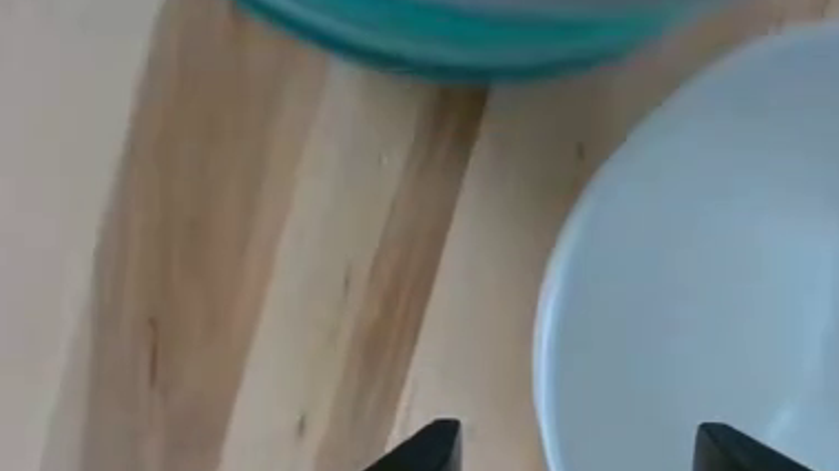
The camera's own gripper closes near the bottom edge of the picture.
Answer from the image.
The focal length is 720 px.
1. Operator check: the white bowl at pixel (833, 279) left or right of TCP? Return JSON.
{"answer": "right"}
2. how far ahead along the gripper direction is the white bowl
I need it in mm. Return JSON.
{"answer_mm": 122}
